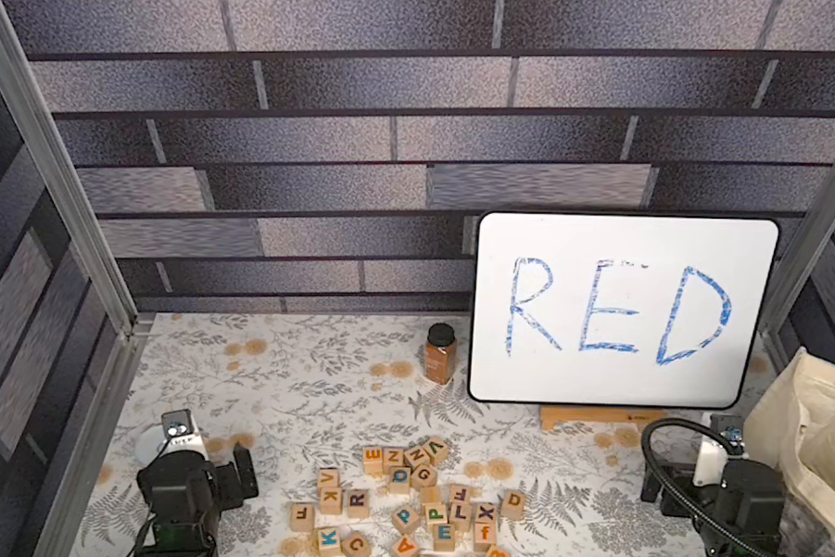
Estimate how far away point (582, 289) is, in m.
0.969
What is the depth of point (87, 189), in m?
1.066
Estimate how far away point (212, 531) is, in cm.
76.1
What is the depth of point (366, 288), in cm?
123.5
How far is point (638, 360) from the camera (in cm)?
100.8
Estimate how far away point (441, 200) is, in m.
1.098
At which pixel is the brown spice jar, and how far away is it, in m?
(440, 349), 1.081 m
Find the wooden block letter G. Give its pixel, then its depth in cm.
(356, 546), 91.9 cm
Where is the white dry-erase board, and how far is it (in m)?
(567, 309), 0.980 m
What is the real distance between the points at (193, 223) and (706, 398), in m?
0.872
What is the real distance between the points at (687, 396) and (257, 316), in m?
0.751
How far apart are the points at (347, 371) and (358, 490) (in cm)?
24.3
